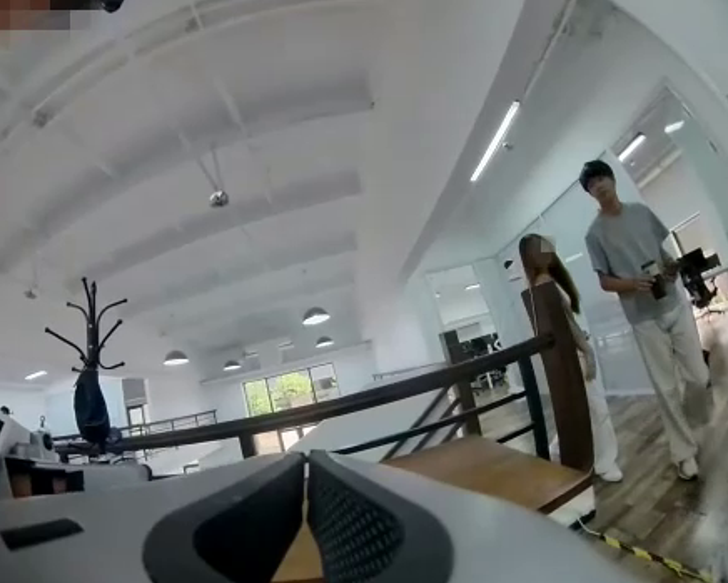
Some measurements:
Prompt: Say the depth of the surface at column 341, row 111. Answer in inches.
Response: 96 in

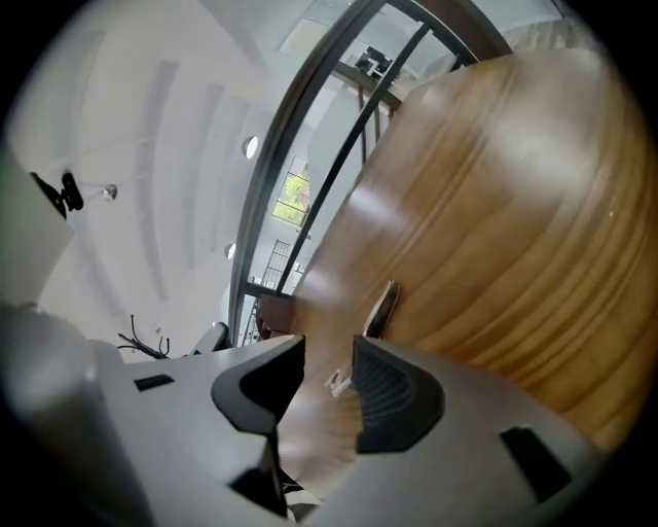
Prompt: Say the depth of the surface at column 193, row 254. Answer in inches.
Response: 160 in

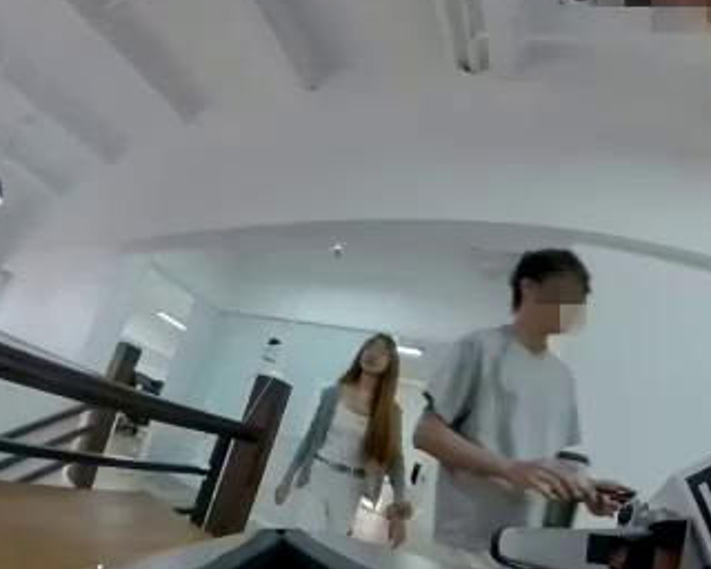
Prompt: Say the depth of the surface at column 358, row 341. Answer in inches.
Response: 145 in

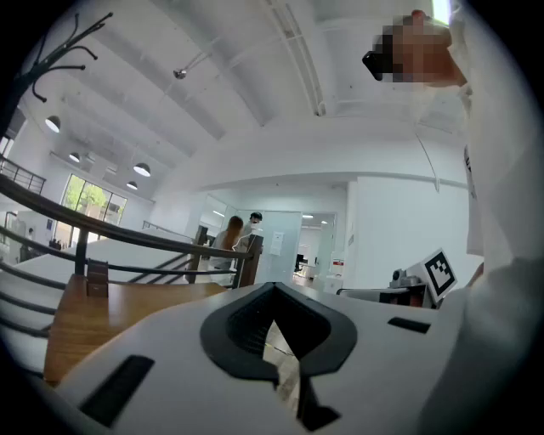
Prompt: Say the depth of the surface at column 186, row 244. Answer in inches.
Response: 35 in

